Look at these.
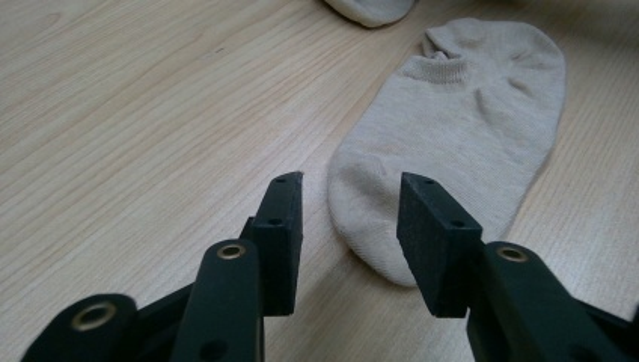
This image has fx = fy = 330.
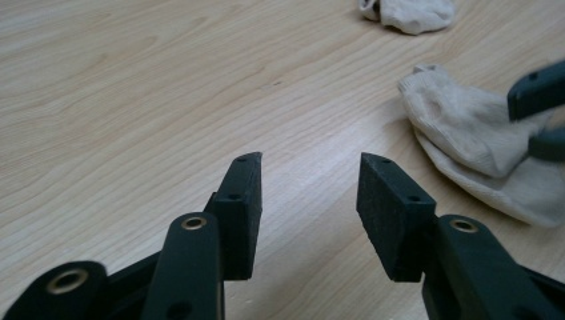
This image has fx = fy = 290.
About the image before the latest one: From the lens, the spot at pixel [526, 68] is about 7 inches away.
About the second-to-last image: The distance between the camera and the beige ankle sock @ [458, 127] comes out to 7 inches.
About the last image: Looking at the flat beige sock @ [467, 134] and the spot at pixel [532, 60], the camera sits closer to the flat beige sock @ [467, 134].
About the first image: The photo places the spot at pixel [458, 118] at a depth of 7 inches.
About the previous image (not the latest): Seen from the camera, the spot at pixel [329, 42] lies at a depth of 8 inches.
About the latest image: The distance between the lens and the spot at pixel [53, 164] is 7 inches.
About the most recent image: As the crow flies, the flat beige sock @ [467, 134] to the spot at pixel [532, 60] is 5 inches.
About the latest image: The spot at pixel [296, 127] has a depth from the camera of 8 inches.
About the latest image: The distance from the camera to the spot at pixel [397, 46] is 10 inches.
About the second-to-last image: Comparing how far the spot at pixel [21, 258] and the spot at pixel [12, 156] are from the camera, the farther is the spot at pixel [12, 156].
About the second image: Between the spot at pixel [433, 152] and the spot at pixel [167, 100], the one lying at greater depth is the spot at pixel [167, 100].
